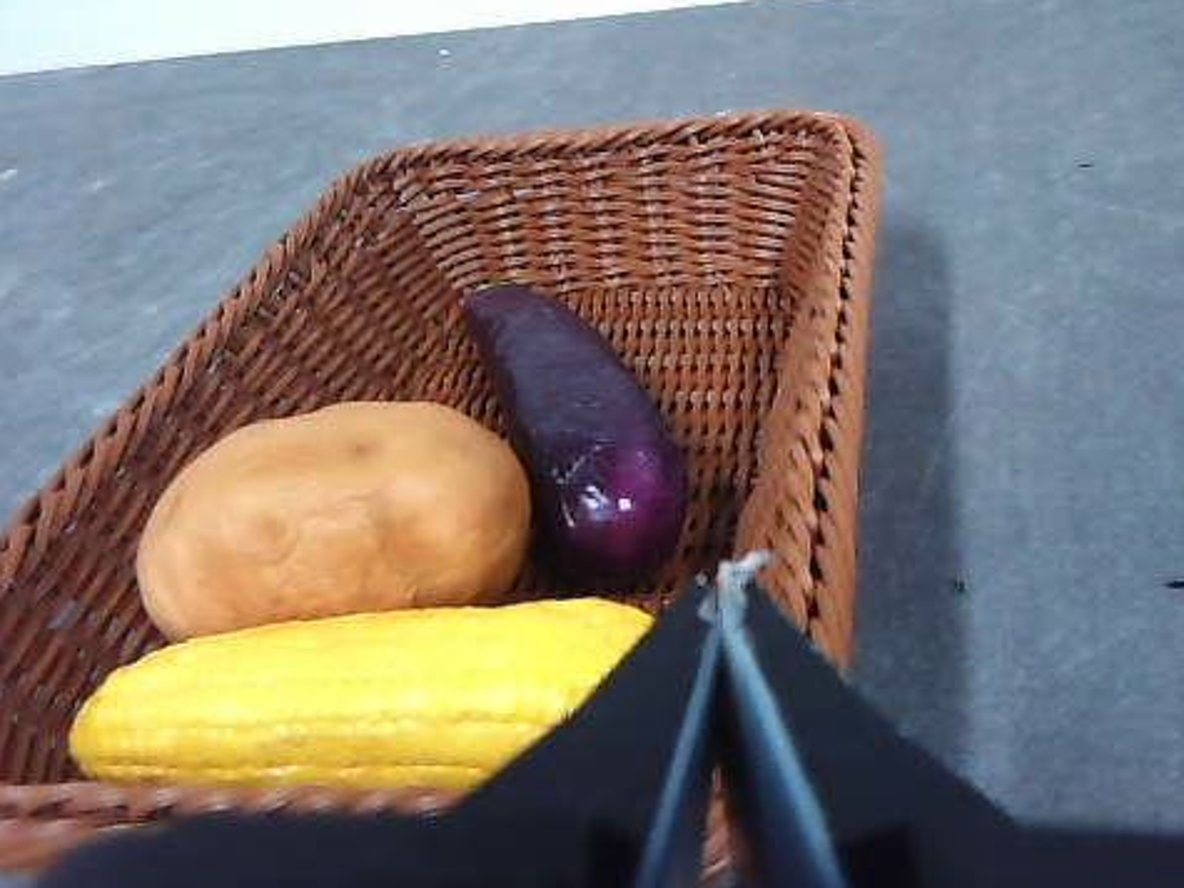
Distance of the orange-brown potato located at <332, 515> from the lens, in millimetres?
About 245 mm
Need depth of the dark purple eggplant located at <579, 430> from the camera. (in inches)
About 11.0 in
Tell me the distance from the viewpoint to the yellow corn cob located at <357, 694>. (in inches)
About 8.6 in
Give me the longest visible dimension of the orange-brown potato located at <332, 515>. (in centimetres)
About 8.8 cm
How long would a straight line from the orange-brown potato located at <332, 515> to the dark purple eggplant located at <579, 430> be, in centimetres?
About 6.2 cm
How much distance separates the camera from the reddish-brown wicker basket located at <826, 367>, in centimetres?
About 27.1 cm
